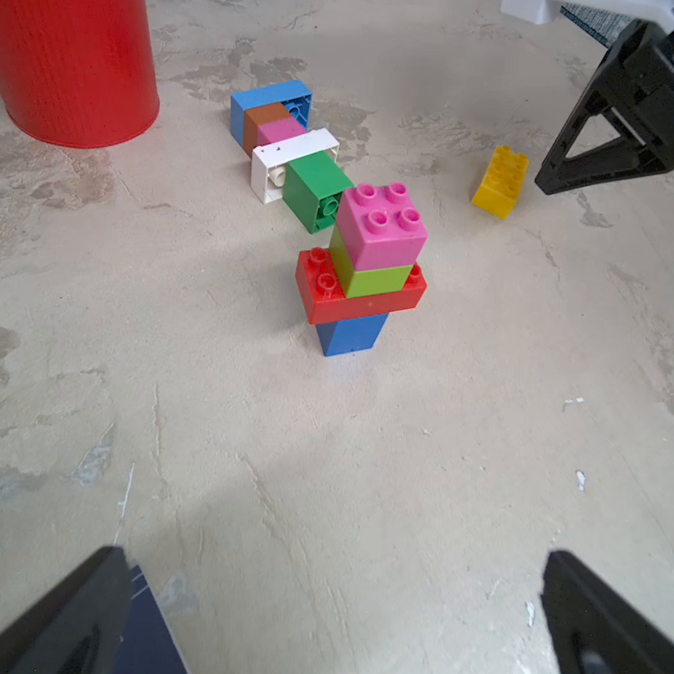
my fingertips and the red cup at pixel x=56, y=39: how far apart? 0.315 metres
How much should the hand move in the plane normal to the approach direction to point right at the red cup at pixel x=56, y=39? 0.170 metres left and 0.115 metres up
